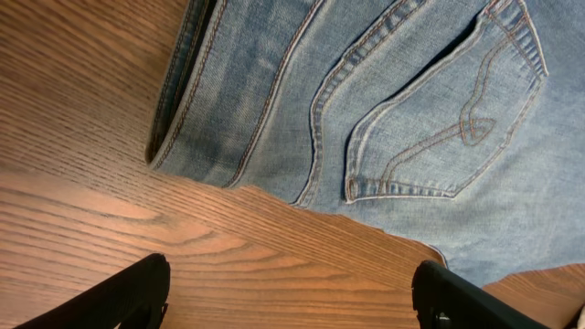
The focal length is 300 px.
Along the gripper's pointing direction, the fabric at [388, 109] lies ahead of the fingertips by 5.4 in.
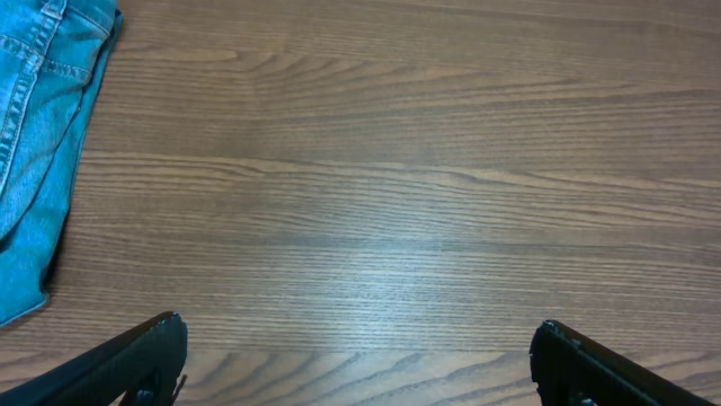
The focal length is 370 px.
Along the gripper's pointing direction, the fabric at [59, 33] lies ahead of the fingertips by 10.0 in.
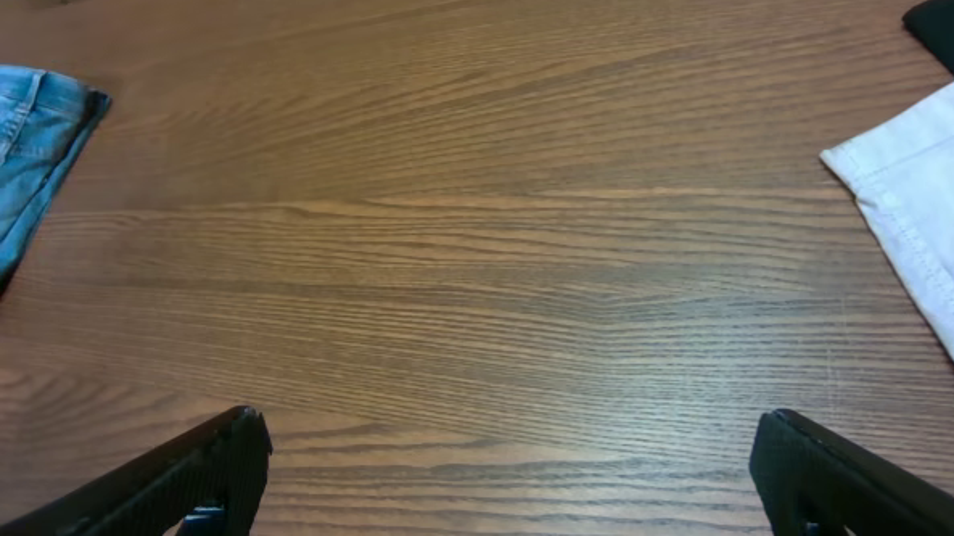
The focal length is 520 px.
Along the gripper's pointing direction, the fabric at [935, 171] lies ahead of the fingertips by 7.9 in.
